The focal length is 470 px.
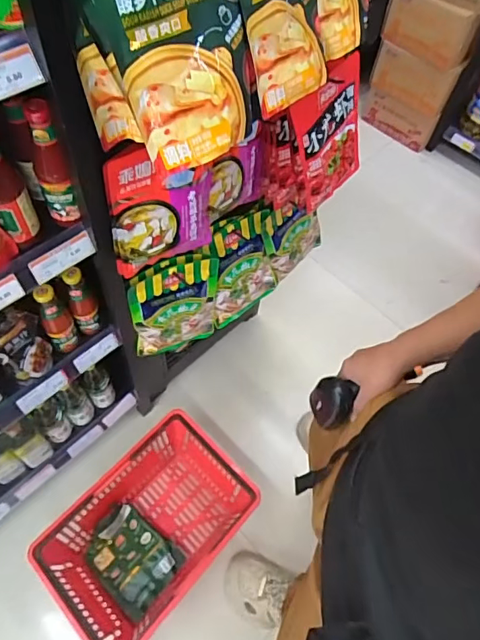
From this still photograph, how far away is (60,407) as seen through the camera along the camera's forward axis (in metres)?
1.098

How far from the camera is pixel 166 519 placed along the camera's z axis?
49.49 inches

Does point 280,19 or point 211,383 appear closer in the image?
point 280,19

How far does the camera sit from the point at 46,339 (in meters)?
0.882

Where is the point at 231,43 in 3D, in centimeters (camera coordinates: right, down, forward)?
(-0.9, -29.8, 47.2)

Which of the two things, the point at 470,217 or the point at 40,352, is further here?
the point at 470,217

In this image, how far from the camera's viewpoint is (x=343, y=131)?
2.722ft

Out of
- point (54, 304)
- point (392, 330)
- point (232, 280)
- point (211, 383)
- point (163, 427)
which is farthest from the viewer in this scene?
point (392, 330)

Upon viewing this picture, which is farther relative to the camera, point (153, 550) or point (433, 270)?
point (433, 270)

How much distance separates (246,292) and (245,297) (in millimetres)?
13

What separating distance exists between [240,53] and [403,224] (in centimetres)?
142.5

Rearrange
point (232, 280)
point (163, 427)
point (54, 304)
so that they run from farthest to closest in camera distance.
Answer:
point (163, 427) > point (232, 280) > point (54, 304)

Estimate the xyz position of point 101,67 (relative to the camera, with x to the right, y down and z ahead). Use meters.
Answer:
(-0.148, -0.268, 0.469)

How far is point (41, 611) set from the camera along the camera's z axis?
1161 millimetres

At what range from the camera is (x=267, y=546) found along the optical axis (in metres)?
1.261

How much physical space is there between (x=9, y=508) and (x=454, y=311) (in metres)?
1.078

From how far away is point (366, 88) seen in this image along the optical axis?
1.928 metres

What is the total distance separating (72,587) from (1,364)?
0.541m

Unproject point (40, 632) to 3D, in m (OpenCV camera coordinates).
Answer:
(-0.435, 0.666, 1.145)

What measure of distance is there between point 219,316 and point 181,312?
0.405 feet

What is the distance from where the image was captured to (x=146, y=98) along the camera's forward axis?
0.451m

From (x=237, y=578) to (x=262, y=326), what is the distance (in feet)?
2.176

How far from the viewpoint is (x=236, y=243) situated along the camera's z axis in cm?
96.0
